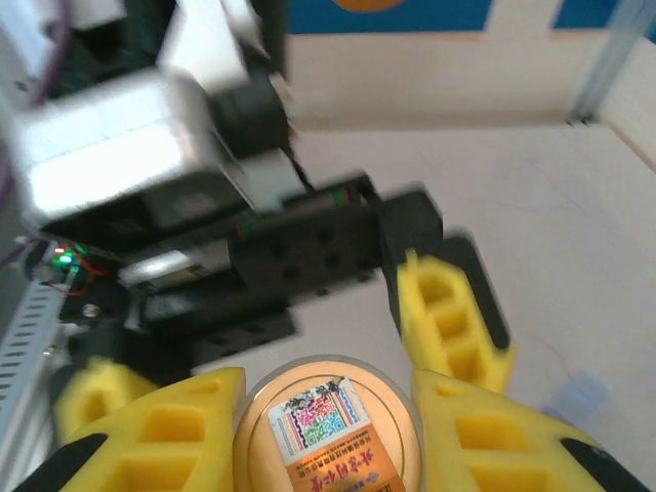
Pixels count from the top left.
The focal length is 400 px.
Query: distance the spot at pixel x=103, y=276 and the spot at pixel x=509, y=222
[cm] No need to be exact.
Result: 50 cm
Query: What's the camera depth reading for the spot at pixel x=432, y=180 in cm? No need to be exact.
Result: 58 cm
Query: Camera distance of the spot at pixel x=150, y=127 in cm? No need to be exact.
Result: 8 cm
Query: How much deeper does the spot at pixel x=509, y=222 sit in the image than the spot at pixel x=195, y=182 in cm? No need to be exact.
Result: 45 cm
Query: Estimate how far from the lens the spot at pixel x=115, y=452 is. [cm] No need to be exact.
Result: 6 cm
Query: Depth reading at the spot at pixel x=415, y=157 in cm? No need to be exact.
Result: 62 cm
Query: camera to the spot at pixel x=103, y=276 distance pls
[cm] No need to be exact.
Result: 45 cm
